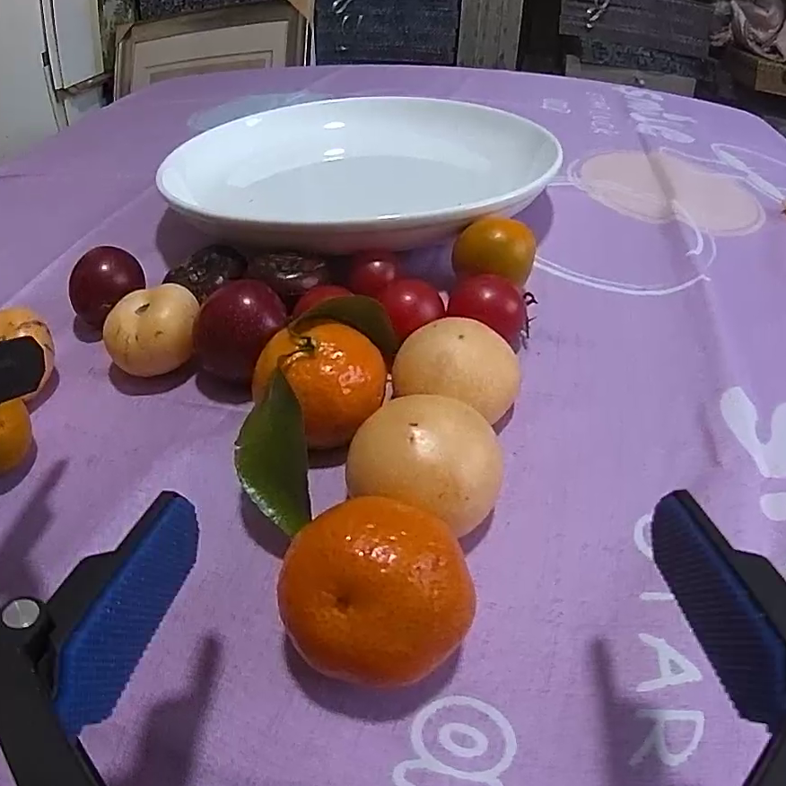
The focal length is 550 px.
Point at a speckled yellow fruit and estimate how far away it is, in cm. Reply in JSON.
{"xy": [429, 455], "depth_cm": 14.8}
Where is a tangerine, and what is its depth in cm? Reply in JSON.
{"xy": [374, 584], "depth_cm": 11.1}
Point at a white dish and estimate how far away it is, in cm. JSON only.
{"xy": [349, 175], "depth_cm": 36.9}
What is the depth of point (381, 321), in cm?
19.9
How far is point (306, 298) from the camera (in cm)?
22.0
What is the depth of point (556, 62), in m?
1.36
